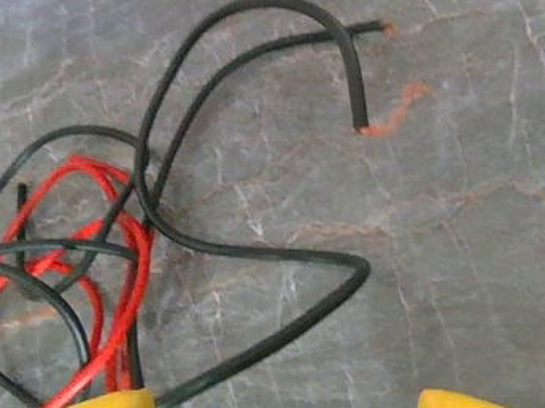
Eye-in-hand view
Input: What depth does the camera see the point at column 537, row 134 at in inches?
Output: roughly 5.8 inches
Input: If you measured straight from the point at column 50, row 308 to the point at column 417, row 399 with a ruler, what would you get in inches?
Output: roughly 5.0 inches
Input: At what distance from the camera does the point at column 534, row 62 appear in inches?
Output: roughly 6.0 inches
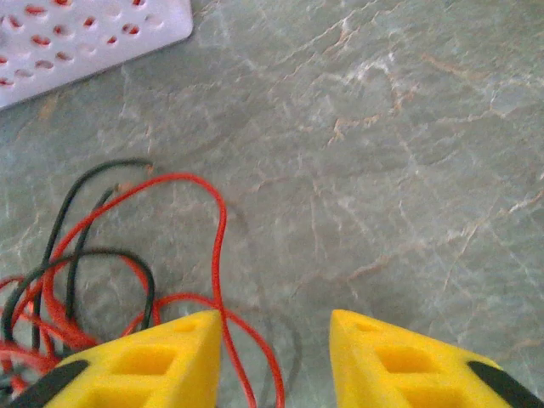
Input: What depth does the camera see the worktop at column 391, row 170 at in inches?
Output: roughly 6.0 inches
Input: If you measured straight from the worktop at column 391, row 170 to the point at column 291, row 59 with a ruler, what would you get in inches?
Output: roughly 3.2 inches
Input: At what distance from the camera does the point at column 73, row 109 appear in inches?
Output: roughly 8.4 inches
